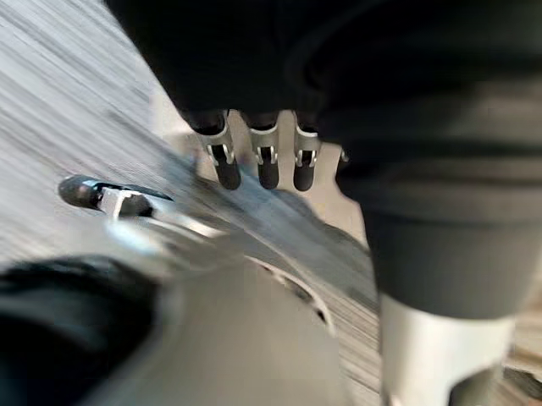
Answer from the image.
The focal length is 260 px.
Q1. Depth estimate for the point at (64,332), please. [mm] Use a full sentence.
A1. From the viewpoint of this photo, the point at (64,332) is 101 mm away.

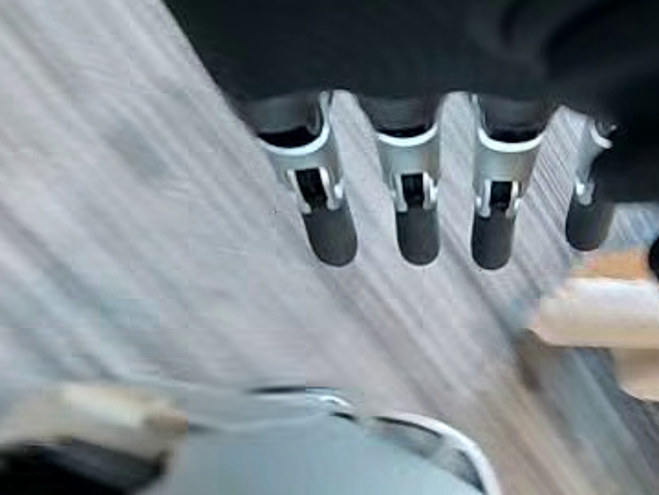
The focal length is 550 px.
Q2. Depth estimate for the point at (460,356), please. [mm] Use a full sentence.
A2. From the viewpoint of this photo, the point at (460,356) is 621 mm away.

